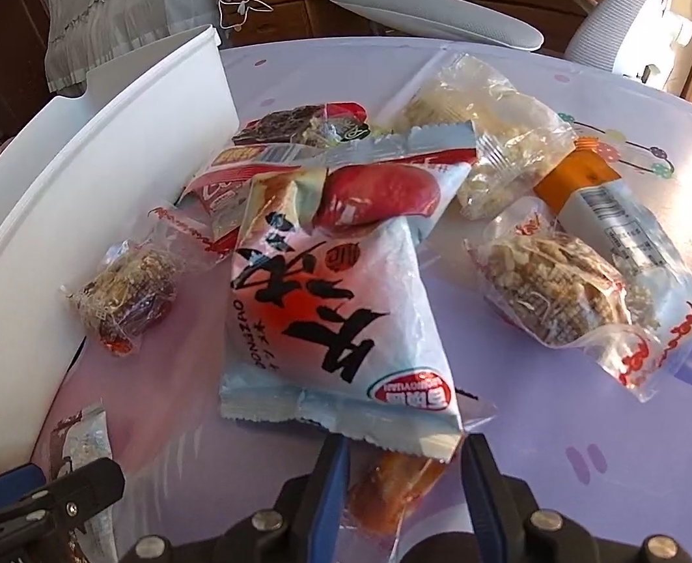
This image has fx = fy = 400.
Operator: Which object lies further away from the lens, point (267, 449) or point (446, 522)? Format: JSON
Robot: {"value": "point (267, 449)"}
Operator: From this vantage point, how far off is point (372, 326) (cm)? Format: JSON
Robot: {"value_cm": 10.6}
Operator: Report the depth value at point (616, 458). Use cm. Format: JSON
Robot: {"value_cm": 10.5}
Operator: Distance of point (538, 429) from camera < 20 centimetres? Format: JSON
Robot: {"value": true}
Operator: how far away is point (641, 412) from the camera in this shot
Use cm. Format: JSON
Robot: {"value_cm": 11.1}
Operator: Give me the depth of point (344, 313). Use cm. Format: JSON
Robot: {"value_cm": 10.7}
